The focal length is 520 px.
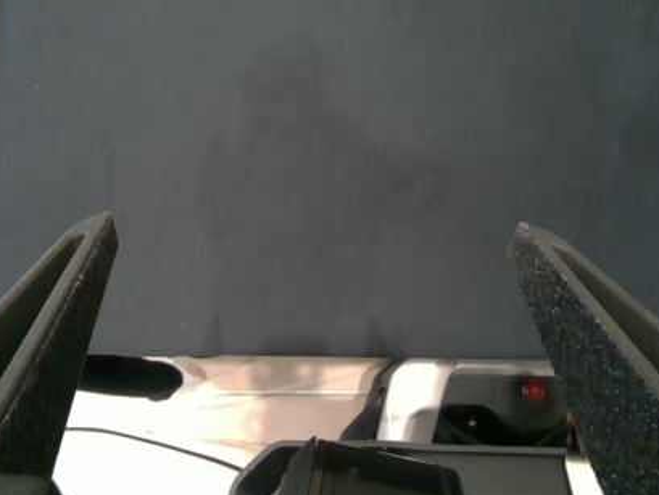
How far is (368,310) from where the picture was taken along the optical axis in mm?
358

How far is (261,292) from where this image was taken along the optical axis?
1.167ft

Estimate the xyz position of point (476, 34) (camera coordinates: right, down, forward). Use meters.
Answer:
(0.102, -0.151, 0.384)

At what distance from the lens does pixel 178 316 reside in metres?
0.350

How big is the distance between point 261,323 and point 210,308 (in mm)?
37

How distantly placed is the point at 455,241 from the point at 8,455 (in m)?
0.328

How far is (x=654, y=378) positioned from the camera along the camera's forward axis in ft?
0.278

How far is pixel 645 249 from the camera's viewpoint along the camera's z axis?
37.3 cm

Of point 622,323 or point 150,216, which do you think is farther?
point 150,216

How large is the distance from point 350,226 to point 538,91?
16.3cm

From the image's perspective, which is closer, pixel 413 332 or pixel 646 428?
pixel 646 428

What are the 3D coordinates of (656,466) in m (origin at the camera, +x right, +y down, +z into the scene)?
(0.047, 0.032, 0.082)

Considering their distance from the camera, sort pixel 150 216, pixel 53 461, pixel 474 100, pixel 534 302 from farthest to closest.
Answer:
pixel 474 100, pixel 150 216, pixel 534 302, pixel 53 461

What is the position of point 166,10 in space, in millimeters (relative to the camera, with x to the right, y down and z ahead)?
(-119, -174, 372)

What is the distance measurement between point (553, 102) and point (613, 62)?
0.051 metres

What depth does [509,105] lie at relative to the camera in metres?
0.380

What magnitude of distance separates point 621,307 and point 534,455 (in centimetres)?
32.3

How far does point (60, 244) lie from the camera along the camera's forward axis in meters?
0.102

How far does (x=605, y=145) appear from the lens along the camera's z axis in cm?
38.0

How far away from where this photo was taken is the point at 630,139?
38.1 centimetres

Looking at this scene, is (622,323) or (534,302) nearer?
(622,323)

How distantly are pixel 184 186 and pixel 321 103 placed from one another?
0.113m

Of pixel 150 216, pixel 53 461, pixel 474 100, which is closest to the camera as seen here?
pixel 53 461
